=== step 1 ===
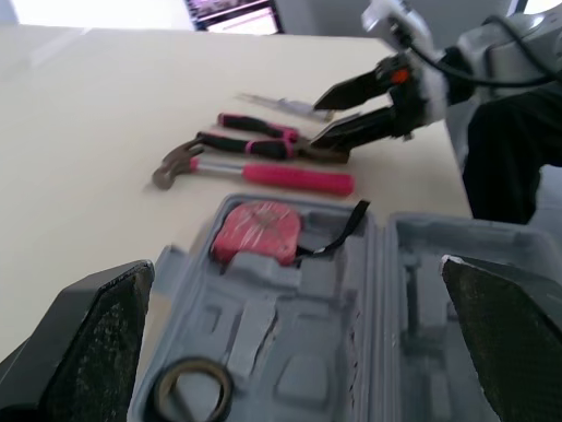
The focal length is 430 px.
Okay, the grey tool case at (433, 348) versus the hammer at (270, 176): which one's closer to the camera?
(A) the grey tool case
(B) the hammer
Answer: A
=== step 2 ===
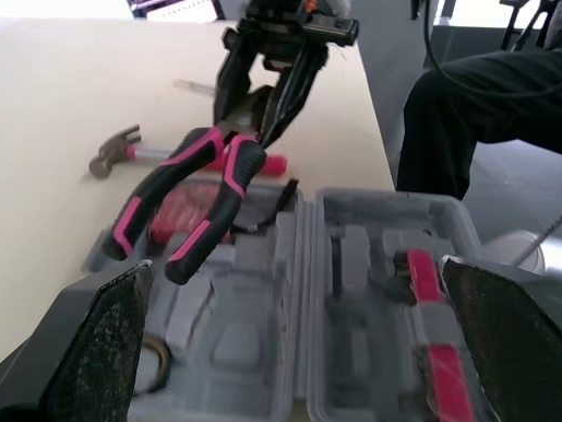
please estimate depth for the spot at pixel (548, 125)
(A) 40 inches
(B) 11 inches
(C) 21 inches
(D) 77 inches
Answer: A
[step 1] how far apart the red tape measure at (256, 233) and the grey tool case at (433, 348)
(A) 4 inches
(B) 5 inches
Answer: B
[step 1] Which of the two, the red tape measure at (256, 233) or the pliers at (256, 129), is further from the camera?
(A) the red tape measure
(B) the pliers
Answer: B
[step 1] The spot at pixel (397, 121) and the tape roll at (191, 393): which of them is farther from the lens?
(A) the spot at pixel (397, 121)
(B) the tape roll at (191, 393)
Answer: A
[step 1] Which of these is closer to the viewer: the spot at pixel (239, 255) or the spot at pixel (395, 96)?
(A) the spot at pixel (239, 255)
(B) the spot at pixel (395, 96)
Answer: A
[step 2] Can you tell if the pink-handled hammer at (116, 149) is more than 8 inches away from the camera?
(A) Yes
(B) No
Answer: A
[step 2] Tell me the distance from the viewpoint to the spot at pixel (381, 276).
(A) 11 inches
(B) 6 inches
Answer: A
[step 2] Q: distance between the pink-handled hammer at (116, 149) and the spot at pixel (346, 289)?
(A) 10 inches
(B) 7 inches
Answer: A
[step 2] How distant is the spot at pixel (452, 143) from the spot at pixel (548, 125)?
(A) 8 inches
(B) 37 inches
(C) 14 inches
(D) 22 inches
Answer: A
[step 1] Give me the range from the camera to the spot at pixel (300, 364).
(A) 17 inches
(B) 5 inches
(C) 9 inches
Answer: C
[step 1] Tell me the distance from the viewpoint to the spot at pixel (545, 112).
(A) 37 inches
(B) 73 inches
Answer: A
